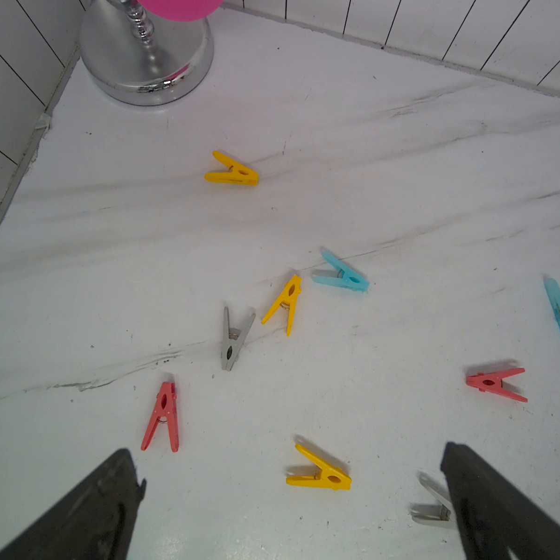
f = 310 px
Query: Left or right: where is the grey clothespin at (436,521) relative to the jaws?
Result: right
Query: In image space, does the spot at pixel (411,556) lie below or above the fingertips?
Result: below
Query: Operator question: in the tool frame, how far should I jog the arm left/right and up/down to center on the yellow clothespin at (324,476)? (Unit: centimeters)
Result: right: 3.8 centimeters, down: 17.7 centimeters
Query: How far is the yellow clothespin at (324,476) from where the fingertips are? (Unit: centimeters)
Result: around 21.2 centimeters
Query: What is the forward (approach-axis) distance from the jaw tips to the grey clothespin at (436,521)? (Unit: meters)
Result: around 0.091 meters
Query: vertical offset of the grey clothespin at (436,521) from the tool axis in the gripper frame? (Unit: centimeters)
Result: down: 20.7 centimeters
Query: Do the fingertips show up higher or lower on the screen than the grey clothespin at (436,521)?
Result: higher
